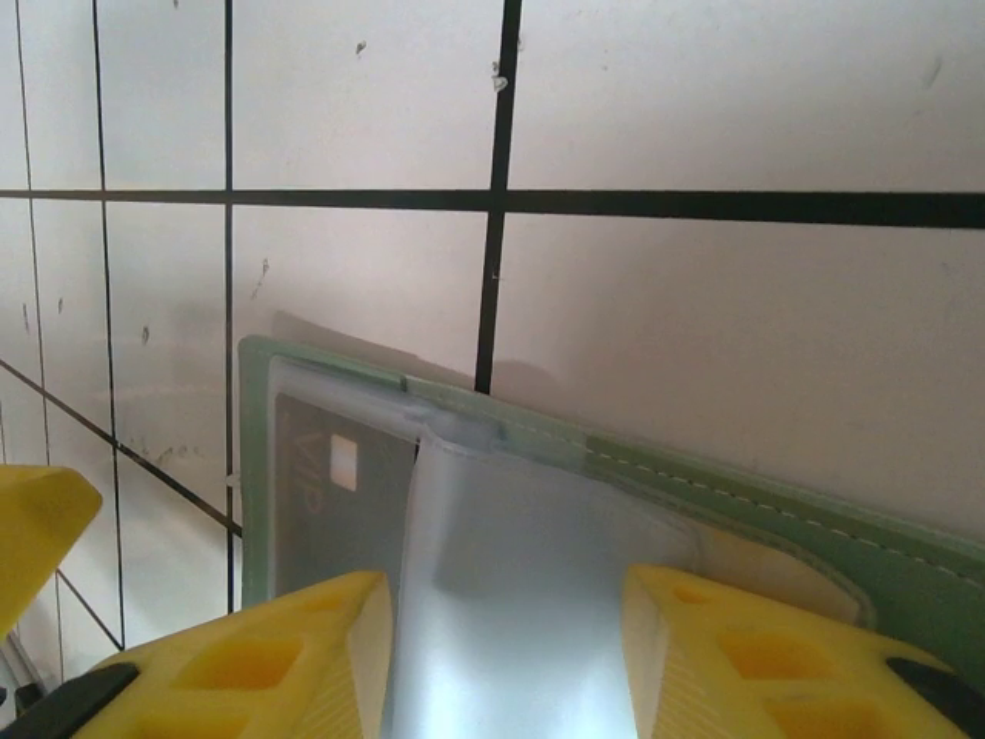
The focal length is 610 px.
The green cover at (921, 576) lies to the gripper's right.
